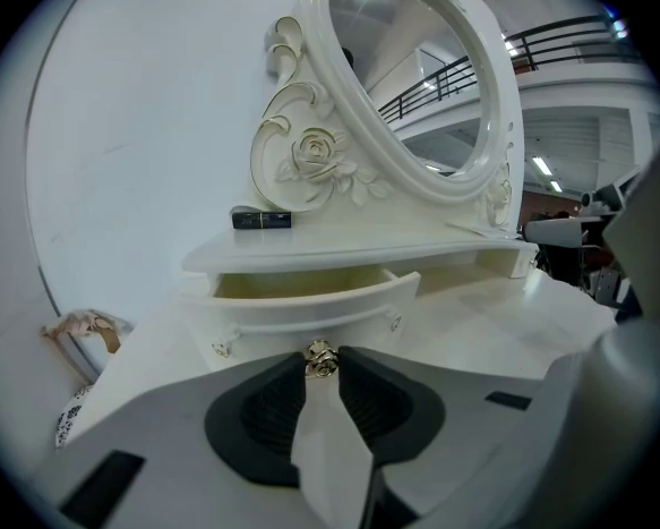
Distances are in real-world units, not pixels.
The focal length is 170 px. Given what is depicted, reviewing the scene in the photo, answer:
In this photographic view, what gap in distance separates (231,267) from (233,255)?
0.011 m

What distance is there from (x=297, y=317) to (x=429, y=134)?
171.72 inches

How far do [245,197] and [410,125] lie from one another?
4.280 meters

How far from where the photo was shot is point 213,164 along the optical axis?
0.593ft

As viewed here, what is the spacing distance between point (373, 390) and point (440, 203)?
33.4 cm

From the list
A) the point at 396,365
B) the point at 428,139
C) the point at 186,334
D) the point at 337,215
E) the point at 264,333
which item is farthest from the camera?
the point at 428,139

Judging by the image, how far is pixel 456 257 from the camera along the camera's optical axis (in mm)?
347

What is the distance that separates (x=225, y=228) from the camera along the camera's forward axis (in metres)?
0.212

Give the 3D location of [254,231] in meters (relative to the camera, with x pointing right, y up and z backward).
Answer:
(-0.091, 0.040, -0.191)

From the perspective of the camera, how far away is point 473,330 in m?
0.175

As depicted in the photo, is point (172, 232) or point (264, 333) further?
point (172, 232)

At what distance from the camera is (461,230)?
0.910 feet

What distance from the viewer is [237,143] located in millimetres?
177

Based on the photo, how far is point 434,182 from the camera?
10.03 inches

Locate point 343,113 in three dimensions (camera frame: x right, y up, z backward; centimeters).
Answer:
(2.1, 20.4, -18.7)

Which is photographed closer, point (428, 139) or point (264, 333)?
point (264, 333)

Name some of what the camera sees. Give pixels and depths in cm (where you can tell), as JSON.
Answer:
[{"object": "part-open drawer", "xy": [299, 299]}, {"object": "gold knob", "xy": [320, 360], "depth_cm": 9.9}]

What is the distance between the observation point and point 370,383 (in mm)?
72
